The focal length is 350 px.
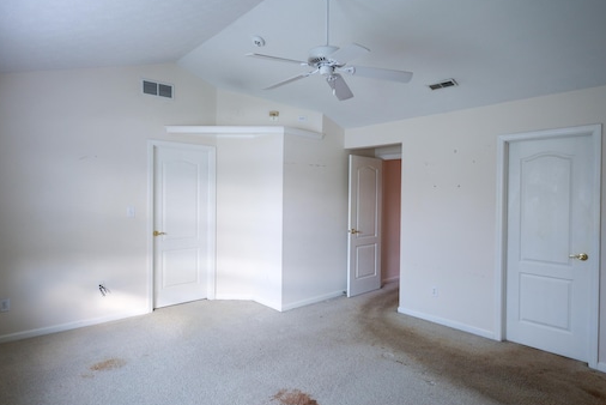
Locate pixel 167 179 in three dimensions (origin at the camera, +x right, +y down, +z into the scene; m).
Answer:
(-1.66, -0.29, 4.43)

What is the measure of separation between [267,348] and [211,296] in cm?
172

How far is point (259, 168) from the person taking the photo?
4610 millimetres

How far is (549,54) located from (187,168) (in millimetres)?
3934

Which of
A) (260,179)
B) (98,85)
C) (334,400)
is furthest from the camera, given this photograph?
(260,179)

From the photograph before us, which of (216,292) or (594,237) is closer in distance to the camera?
(594,237)

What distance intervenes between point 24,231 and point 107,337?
1.29m

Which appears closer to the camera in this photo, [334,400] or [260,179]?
[334,400]

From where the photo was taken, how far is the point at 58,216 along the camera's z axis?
145 inches

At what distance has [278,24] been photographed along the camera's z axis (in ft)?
9.90

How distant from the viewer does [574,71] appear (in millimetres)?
2719

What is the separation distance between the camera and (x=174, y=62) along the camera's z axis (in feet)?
14.5

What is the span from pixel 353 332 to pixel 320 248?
4.36 ft

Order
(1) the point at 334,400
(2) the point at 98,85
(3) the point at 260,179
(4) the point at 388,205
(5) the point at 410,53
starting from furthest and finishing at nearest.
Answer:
(4) the point at 388,205, (3) the point at 260,179, (2) the point at 98,85, (5) the point at 410,53, (1) the point at 334,400

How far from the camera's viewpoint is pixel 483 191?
3.56 meters

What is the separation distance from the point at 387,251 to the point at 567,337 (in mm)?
3007

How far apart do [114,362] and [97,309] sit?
1.12 m

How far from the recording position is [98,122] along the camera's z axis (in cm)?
389

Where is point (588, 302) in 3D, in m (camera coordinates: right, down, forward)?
(2.47, 0.86, 2.96)

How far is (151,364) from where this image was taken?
3.01m

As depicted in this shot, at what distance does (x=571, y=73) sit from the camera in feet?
9.03

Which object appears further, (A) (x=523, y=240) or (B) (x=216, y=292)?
(B) (x=216, y=292)

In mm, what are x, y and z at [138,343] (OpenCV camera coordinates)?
(-1554, 1332, 3436)
